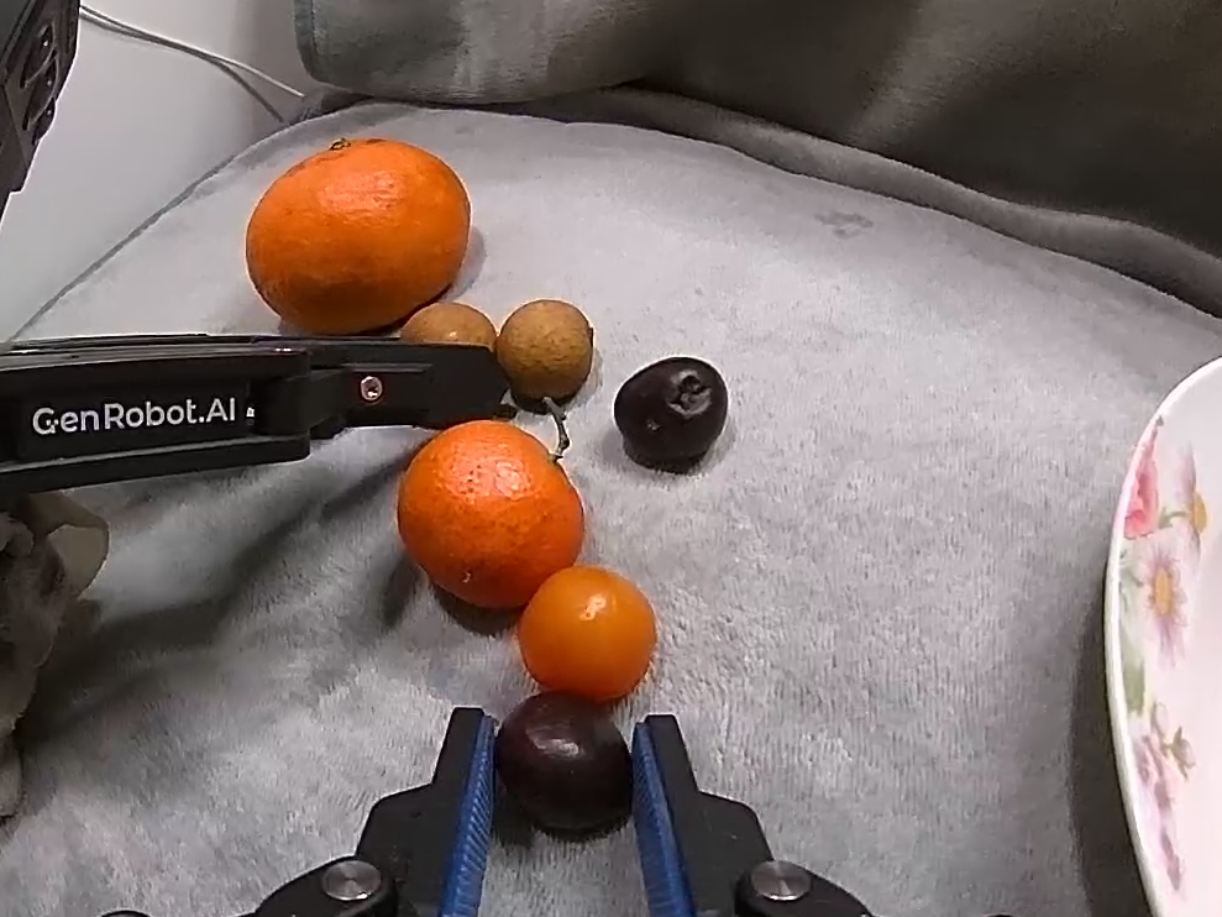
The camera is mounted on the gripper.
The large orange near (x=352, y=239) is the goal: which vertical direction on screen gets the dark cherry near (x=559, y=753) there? up
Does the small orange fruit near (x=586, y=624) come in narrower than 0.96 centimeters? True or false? false
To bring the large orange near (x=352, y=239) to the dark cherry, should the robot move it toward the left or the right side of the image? right
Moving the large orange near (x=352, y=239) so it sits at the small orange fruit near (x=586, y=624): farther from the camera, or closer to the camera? closer
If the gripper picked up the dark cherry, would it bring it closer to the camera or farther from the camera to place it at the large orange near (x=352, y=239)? farther
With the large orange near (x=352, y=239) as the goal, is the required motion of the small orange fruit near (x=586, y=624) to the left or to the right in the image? left
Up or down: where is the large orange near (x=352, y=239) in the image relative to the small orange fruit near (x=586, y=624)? up
